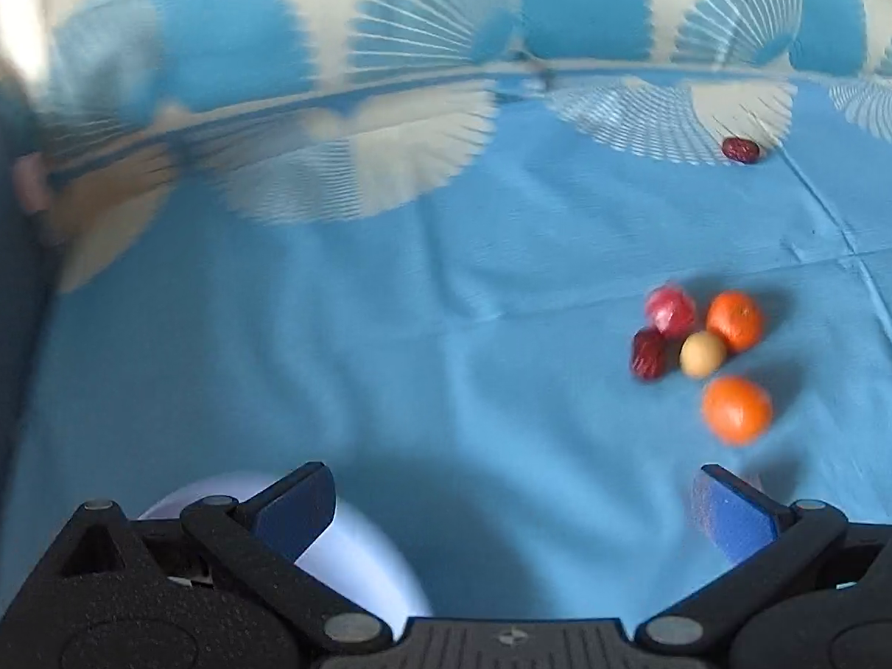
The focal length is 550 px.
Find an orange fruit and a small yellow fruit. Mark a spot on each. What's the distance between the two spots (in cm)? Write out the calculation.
Orange fruit: pixel (735, 408), depth ≈ 28.2 cm
Small yellow fruit: pixel (702, 354), depth ≈ 30.8 cm
Gap in the image plane ≈ 3.1 cm
Depth gap = 30.8 - 28.2 = 2.6 cm
Distance = √(gap in the image plane² + depth gap²) = √(3.1² + 2.6²) = 4.0 cm
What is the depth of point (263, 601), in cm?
6.5
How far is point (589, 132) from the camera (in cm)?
43.4
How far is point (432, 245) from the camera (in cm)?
37.4
